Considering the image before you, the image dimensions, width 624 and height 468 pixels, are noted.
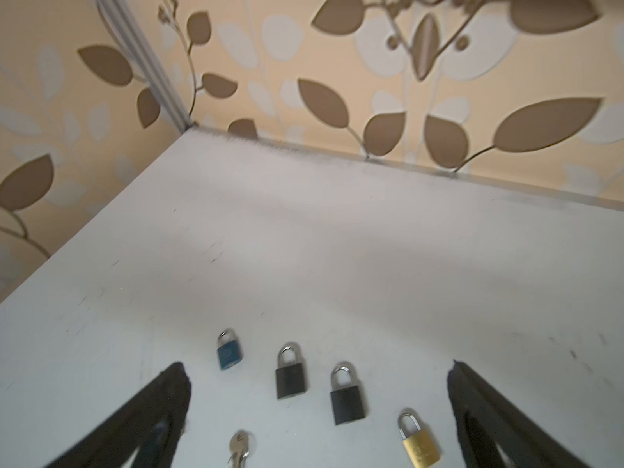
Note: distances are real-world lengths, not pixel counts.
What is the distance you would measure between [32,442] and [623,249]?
0.751 metres

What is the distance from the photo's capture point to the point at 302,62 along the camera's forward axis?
0.442m

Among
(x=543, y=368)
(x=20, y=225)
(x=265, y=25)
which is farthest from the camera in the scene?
(x=20, y=225)

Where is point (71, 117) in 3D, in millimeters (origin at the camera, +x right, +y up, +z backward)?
(-477, 218, -530)

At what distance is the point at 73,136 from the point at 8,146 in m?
0.095

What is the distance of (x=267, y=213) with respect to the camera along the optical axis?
463mm

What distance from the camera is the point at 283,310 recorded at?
0.357 meters

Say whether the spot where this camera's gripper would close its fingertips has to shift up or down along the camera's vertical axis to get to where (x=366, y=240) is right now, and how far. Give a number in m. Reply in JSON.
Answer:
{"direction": "up", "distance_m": 0.040}

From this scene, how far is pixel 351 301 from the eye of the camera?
0.347m

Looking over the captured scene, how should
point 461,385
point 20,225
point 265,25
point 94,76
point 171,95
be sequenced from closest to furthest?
1. point 461,385
2. point 265,25
3. point 20,225
4. point 94,76
5. point 171,95

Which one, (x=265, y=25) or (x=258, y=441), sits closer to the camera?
(x=258, y=441)

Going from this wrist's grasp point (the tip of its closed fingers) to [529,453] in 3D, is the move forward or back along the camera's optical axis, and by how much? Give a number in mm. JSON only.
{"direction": "back", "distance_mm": 36}

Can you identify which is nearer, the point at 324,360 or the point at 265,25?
the point at 324,360

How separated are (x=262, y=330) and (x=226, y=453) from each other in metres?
0.120

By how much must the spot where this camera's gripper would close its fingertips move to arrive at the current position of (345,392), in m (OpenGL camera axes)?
(0.034, -0.110, -0.187)

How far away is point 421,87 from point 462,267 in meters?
0.255

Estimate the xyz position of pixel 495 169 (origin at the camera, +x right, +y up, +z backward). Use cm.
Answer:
(30.5, 10.0, -42.4)

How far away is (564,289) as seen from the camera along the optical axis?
0.306 meters

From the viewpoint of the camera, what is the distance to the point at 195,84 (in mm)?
603

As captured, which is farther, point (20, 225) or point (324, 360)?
point (20, 225)

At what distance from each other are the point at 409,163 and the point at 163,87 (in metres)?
0.604

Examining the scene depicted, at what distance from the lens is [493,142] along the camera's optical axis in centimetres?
39.5

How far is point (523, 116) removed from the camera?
0.351m

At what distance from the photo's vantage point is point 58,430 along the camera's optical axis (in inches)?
12.84

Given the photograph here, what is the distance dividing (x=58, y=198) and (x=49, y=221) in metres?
0.047

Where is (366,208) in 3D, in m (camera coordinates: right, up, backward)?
(0.092, 0.040, -0.431)

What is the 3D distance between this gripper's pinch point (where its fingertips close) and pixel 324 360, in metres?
0.237
